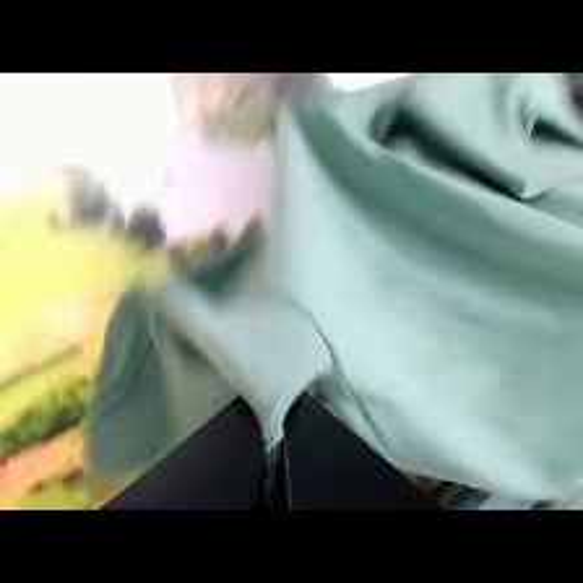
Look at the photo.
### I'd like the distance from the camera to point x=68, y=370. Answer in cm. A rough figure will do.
34 cm from the camera.

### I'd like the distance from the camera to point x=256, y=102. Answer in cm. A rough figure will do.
41 cm from the camera.

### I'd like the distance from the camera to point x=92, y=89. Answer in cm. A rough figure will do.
35 cm from the camera.

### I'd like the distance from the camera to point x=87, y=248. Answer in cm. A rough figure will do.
34 cm from the camera.

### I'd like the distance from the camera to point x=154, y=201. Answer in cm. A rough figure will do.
37 cm from the camera.

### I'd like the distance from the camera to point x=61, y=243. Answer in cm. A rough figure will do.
34 cm from the camera.

